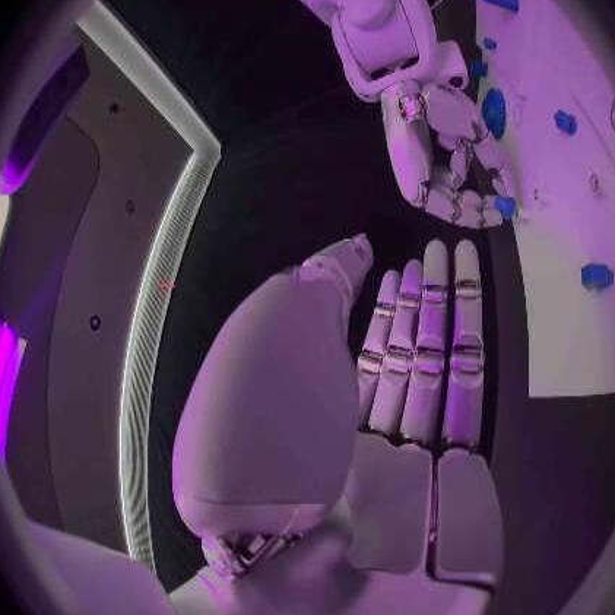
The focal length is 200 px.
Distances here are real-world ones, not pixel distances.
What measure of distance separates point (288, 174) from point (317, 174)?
19.5cm

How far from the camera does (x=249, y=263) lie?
934 mm

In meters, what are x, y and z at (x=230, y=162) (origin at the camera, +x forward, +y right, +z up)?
(1.442, -0.658, 0.955)

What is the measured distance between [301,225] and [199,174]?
1.349 metres

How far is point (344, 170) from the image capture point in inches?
31.54

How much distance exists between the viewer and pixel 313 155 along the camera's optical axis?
3.052 feet

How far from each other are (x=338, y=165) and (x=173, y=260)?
1.274 m

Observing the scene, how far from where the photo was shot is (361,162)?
764mm

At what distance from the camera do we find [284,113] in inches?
49.41

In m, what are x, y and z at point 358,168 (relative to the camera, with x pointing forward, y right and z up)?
(0.763, 0.210, 0.480)

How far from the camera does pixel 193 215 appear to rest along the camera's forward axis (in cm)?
144.5

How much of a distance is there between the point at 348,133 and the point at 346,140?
50 millimetres

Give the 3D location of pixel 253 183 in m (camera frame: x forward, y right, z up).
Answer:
(1.133, -0.342, 0.612)

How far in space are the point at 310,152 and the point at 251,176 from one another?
1.424ft

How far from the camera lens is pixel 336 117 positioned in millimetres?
936

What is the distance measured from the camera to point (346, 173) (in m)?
0.789

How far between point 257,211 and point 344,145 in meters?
0.518

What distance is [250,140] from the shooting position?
4.529 feet
